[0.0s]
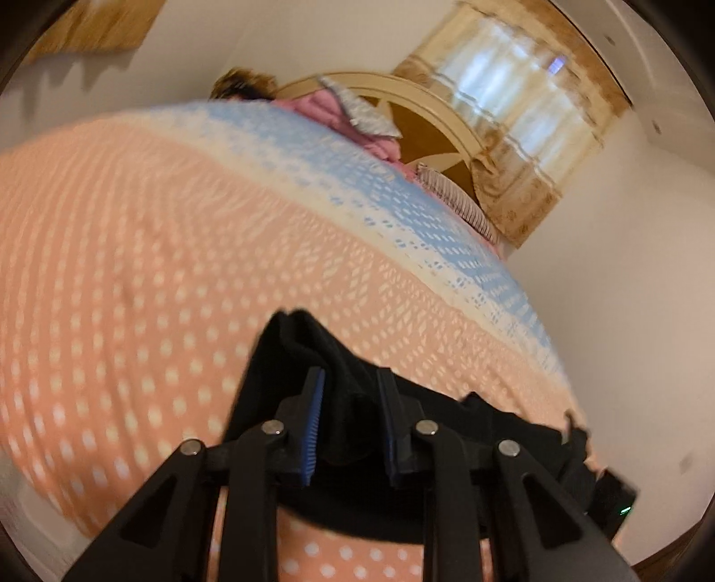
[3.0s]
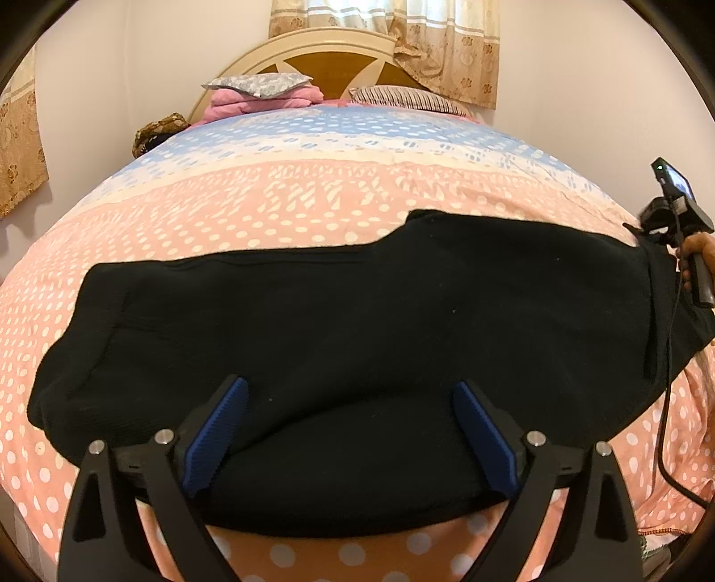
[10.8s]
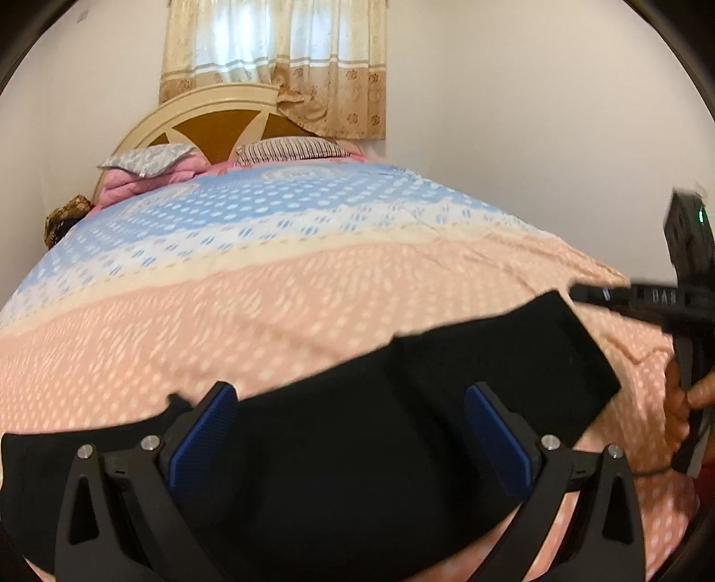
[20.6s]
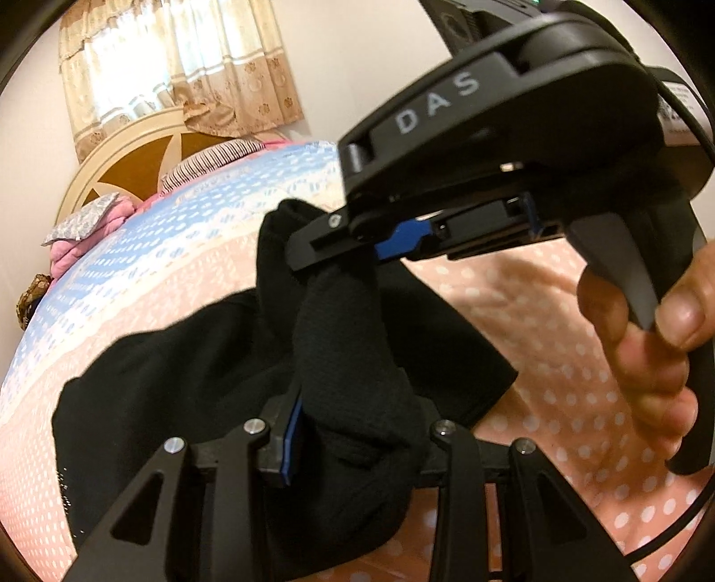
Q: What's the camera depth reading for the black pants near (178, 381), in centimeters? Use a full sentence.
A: The picture puts the black pants near (178, 381) at a depth of 12.5cm.
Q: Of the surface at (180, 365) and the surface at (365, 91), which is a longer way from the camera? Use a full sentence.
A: Comparing the surface at (180, 365) with the surface at (365, 91), the object at greater depth is the surface at (365, 91).
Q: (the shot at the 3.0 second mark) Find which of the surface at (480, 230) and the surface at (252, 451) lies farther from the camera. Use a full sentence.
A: For the surface at (480, 230) versus the surface at (252, 451), the deeper object is the surface at (480, 230).
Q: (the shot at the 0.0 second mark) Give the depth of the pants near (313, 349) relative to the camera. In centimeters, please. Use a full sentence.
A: Relative to the camera, the pants near (313, 349) sit at a depth of 15.5cm.
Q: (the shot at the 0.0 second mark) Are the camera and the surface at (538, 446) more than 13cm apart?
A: Yes.
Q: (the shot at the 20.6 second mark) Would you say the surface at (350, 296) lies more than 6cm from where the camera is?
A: Yes.
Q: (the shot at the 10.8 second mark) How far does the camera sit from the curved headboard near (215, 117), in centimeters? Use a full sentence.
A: The distance from the camera to the curved headboard near (215, 117) is 121.4cm.
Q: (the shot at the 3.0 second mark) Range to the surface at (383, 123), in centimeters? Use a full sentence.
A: Along the camera's viewing axis, the surface at (383, 123) is 63.8cm out.
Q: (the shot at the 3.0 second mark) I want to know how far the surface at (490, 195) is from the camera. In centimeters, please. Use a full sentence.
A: The camera is separated from the surface at (490, 195) by 24.0cm.
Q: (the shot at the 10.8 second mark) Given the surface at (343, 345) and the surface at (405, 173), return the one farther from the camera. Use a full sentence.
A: Between the surface at (405, 173) and the surface at (343, 345), the one that lies farther from the camera is the surface at (405, 173).
